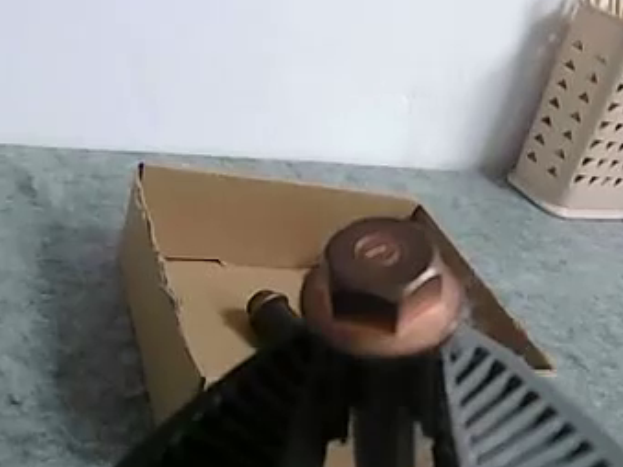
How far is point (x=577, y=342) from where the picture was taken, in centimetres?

47.6 cm.

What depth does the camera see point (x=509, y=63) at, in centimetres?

65.2 cm.

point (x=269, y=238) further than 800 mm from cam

Nope.

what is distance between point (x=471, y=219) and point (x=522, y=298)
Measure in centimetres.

10.5 cm.

